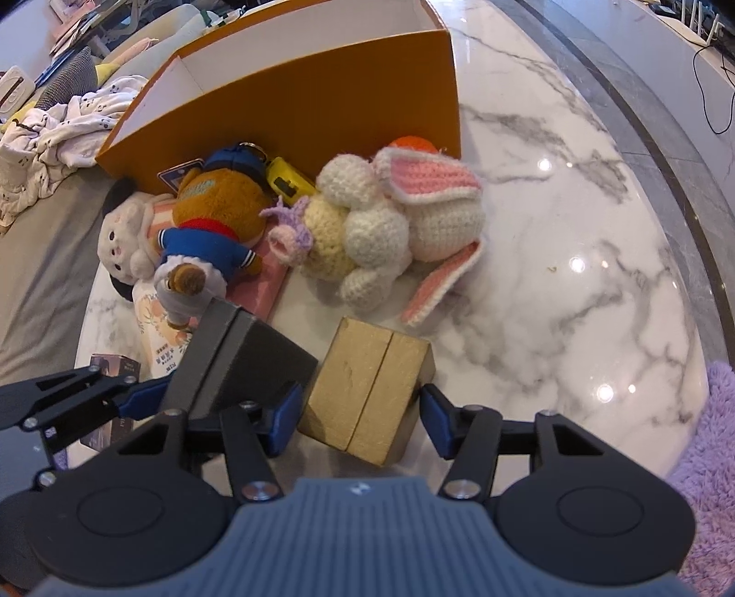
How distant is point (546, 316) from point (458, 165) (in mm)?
105

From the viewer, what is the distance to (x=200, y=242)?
0.634ft

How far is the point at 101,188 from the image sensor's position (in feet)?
2.150

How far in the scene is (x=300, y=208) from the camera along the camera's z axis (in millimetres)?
186

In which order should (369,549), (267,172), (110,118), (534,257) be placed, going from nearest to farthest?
(369,549) → (534,257) → (267,172) → (110,118)

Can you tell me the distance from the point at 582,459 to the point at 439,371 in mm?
138

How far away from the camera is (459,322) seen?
204 mm

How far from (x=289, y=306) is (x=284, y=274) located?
0.024m

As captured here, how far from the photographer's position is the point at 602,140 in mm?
226

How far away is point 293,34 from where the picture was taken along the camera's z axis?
295 millimetres

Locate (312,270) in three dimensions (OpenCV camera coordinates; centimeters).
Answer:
(-3.0, -2.4, 19.6)

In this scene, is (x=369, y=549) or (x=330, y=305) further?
(x=330, y=305)

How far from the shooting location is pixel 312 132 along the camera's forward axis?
8.59 inches

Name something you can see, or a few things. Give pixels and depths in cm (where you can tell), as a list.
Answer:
- white marble desk (574, 220): 20.7 cm
- gold box (367, 390): 13.6 cm
- grey sofa (42, 258)
- fluffy purple rug (712, 422)
- marble bench (574, 258): 19.8 cm

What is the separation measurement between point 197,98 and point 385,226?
16.0 cm

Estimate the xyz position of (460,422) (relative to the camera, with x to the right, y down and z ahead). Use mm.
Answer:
(29, 33, 96)

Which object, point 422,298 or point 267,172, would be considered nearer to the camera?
point 422,298

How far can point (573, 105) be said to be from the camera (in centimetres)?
24.8
